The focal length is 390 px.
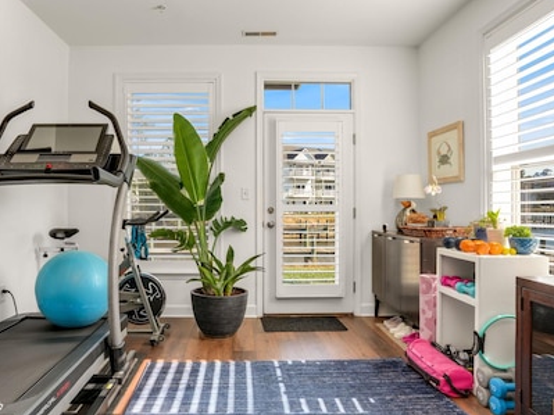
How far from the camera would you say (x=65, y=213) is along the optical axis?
3.77 m

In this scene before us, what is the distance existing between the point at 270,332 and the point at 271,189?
1.41m

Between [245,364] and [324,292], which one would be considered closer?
[245,364]

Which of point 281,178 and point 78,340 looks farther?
point 281,178

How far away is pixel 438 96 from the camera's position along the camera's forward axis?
3876mm

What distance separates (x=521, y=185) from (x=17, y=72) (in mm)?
3845

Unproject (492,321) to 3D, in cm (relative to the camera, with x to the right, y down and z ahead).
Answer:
(120, 64, 234)

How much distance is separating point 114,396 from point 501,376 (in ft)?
7.17

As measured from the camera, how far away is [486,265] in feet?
7.90

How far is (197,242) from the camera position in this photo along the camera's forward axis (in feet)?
11.9

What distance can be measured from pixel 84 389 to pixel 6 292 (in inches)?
44.7

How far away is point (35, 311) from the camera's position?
3.14 meters

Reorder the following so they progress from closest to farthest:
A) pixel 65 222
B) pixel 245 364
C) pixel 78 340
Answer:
pixel 78 340
pixel 245 364
pixel 65 222

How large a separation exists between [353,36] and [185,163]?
2.11m

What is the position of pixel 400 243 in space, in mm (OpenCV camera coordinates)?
(1054, 313, 3530)

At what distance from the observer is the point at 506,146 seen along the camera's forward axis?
9.82 ft

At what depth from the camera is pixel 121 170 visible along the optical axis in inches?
88.7

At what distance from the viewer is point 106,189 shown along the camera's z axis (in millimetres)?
3794

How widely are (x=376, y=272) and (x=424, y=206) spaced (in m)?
0.82

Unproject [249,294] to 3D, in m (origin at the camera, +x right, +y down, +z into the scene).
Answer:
(-0.30, 0.90, 3.98)

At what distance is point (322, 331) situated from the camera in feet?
11.8

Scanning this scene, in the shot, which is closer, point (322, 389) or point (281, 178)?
point (322, 389)

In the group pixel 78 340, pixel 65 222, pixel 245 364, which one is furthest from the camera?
pixel 65 222
